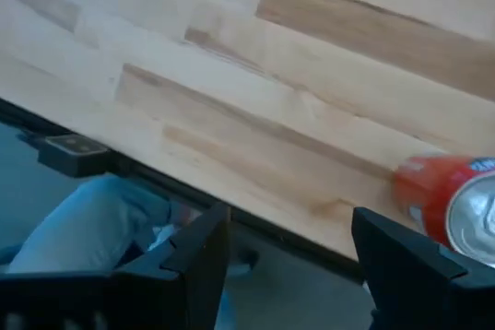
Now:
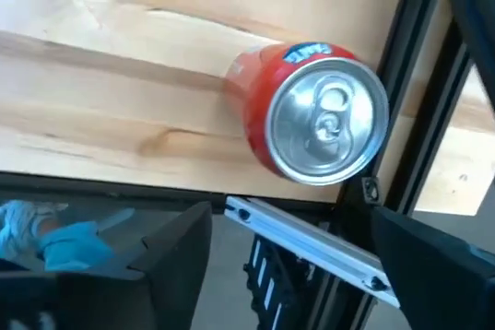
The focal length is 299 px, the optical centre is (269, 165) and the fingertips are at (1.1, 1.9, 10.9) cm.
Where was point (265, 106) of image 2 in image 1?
[447, 198]
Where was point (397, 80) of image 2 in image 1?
out of view
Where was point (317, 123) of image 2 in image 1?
[490, 219]
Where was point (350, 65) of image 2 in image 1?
out of view
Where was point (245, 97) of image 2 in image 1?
[424, 189]
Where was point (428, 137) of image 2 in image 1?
out of view
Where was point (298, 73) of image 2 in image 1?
[480, 178]
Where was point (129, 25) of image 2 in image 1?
[337, 123]
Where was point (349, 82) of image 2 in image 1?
out of view
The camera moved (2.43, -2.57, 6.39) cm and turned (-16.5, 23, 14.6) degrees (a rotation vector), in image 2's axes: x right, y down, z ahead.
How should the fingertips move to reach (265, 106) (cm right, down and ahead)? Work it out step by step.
Same point in image 1: (447, 198)
Lens distortion: small
With the camera's turn undone = (447, 198) rotated by (16.5, -23, -14.6) degrees = (305, 85)
Disparity in x = 305 − 265 = 40 px
Pixels from centre = 305 − 269 = 36 px
Depth = (focal length × move right − pixels from centre × move ahead) / disparity = (299 × 2.43 − 36 × 6.39) / 40 = (726.57 − 230.04) / 40 = 496.53 / 40 = 12.4 cm
Right of the camera = (x − centre x) × depth / focal length = (265 − 269) × 12.4 / 299 = -0.2 cm
Down from the camera = (y − centre y) × depth / focal length = (106 − 165) × 12.4 / 299 = -2.4 cm
Offset = (right, down, depth) − fingertips = (-0.2, -2.4, 12.4) − (1.1, 1.9, 10.9) = (-1.3, -4.3, 1.5) cm
Between the fingers? no
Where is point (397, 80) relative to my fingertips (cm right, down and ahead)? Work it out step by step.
Same point in image 1: out of view, so can't triangulate
Depth by eye ≈ 24.3 cm
Right of the camera = (x − centre x) × depth / focal length = (397 − 269) × 24.3 / 299 = 10.4 cm
Down from the camera = (y − centre y) × depth / focal length = (80 − 165) × 24.3 / 299 = -6.9 cm
Offset = (right, down, depth) − fingertips = (10.4, -6.9, 24.3) − (1.1, 1.9, 10.9) = (9.3, -8.8, 13.4) cm
Between the fingers? no
